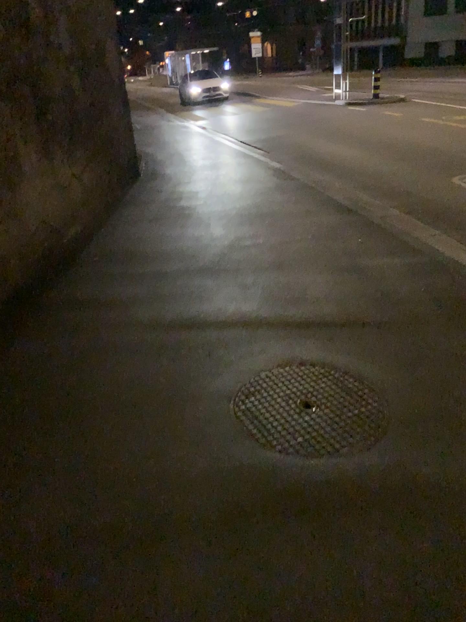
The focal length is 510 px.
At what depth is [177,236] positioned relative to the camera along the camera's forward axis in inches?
191

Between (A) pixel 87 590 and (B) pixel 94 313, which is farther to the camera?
(B) pixel 94 313

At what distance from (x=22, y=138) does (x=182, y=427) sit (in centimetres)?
301

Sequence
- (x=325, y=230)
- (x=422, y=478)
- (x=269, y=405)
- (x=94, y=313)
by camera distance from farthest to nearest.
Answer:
(x=325, y=230)
(x=94, y=313)
(x=269, y=405)
(x=422, y=478)

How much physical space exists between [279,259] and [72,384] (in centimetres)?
208

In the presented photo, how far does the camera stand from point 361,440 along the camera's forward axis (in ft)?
7.04

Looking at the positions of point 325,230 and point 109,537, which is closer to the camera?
point 109,537

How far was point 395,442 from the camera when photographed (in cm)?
212

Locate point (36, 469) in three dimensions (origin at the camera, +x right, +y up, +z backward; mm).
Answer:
(-797, -671, -2098)

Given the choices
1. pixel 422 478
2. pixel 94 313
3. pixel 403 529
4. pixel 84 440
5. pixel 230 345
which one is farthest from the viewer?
pixel 94 313

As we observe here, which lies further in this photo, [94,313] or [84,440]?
[94,313]

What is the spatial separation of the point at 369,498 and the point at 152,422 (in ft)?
3.24

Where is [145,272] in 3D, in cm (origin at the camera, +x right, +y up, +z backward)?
(-68, 25, -405)

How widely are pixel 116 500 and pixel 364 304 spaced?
2.06 metres

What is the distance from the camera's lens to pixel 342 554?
5.40ft

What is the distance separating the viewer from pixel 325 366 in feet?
8.81

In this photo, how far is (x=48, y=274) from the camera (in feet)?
13.6

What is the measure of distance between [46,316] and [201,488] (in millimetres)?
1958

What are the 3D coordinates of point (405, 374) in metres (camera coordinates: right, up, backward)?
(0.87, -0.35, -2.57)

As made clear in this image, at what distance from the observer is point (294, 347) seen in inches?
113

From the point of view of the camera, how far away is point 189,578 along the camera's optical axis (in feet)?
5.24

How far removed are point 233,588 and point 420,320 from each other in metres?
2.03

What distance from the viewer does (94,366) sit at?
9.16 ft
